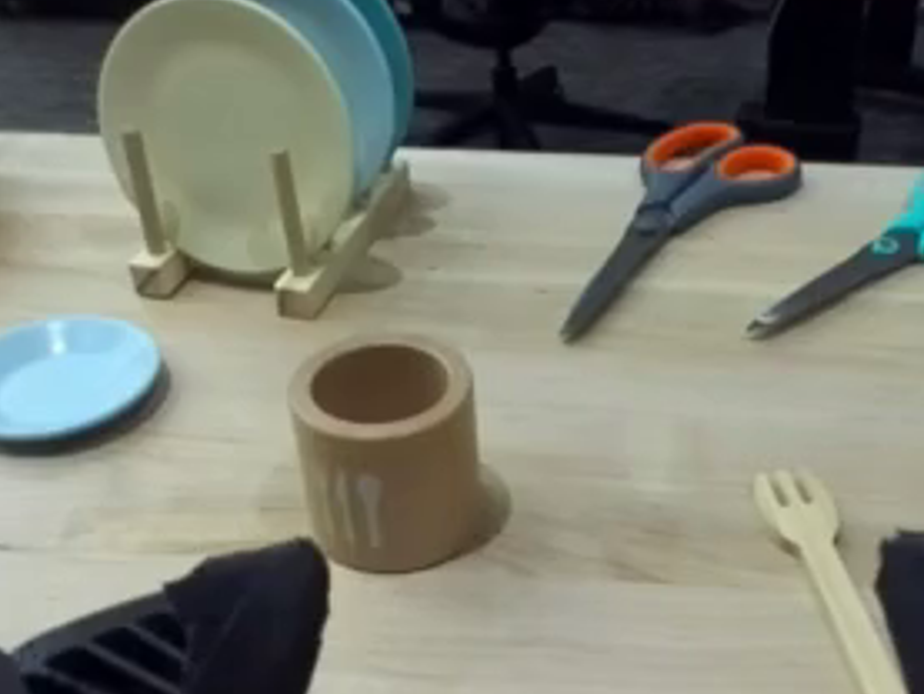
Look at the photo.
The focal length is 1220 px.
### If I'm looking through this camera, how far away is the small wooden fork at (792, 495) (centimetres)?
around 43.4 centimetres

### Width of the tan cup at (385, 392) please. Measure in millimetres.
around 54 millimetres

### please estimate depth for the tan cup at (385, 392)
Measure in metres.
around 0.412 metres

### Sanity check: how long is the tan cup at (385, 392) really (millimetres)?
around 80 millimetres

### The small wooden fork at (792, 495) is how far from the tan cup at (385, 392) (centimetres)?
around 14.7 centimetres

